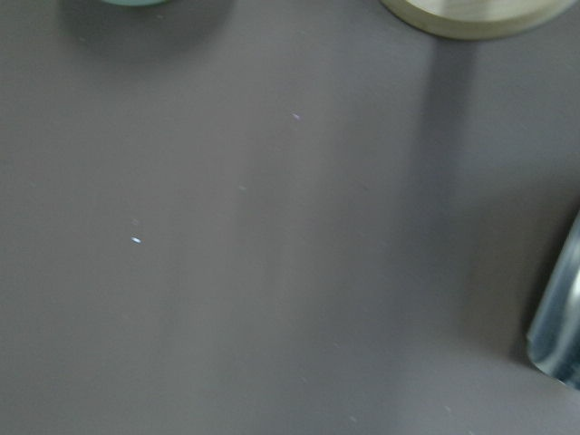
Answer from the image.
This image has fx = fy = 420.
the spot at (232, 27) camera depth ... 282 mm
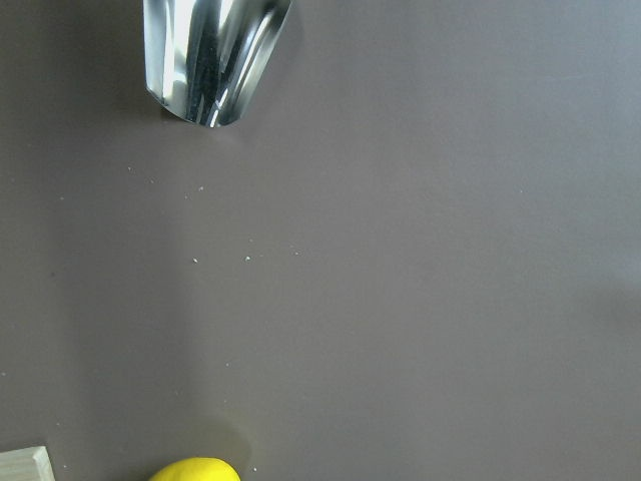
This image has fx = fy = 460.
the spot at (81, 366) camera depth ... 361 mm
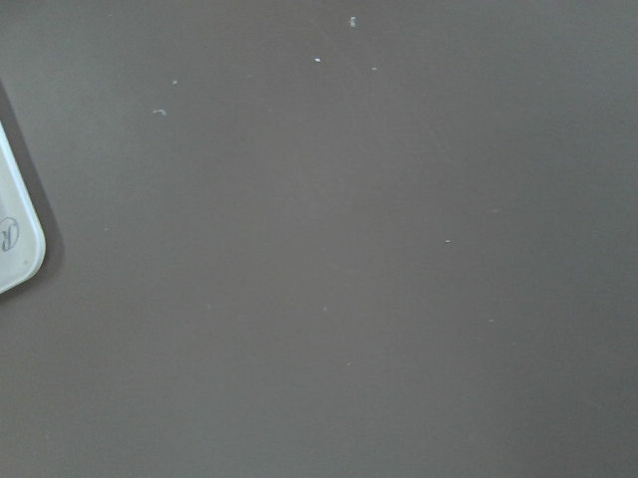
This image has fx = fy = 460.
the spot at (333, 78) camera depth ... 342 mm
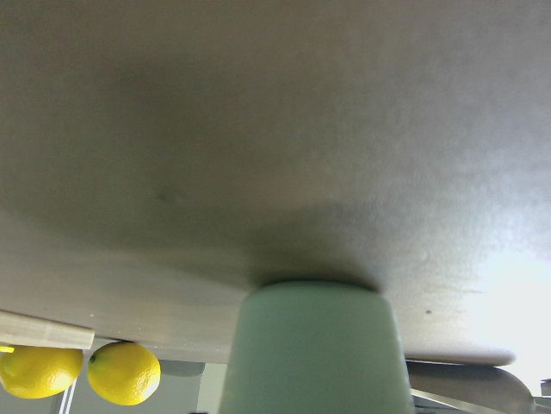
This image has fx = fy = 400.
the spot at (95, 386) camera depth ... 421 mm
